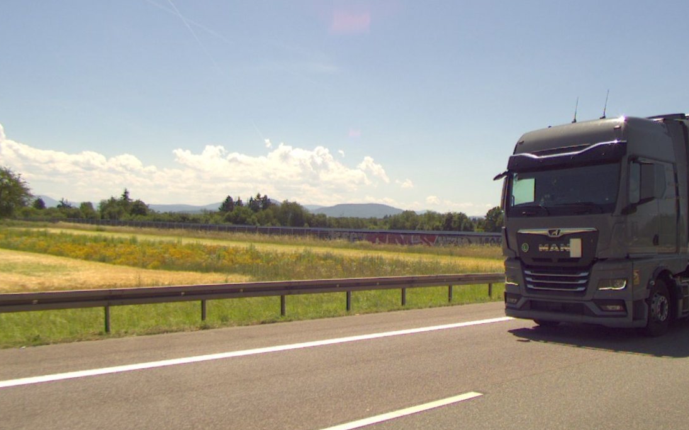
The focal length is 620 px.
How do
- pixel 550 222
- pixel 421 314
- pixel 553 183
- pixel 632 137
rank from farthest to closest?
pixel 421 314, pixel 553 183, pixel 550 222, pixel 632 137

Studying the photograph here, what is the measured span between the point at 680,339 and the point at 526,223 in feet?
10.4

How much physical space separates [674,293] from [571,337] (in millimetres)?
2191

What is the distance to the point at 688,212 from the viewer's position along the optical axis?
11259 mm

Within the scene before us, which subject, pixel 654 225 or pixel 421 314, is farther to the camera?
pixel 421 314

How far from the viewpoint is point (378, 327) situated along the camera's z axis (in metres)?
11.6

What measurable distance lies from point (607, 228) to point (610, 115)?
79.5 inches

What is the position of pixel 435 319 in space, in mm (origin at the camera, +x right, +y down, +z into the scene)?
(1887, 2092, 12863)

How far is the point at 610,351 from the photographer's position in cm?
884

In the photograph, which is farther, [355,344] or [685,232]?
[685,232]

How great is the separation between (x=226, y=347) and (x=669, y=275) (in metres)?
7.76

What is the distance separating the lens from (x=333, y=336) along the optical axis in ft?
34.3

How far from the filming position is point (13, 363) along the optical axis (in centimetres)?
819

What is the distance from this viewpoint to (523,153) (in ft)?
38.7

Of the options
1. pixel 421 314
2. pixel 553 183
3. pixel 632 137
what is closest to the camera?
pixel 632 137

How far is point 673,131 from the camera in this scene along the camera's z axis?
37.0 ft

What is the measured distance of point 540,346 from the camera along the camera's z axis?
932 cm

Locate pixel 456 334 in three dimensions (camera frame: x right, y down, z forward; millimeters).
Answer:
(1919, 1962, 10546)

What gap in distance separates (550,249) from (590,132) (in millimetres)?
2101

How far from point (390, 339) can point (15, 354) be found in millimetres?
5585

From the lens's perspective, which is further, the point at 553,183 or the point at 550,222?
the point at 553,183

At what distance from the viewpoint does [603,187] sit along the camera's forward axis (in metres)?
12.6

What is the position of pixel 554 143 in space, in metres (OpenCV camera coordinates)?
(3.85, -1.26, 11.44)
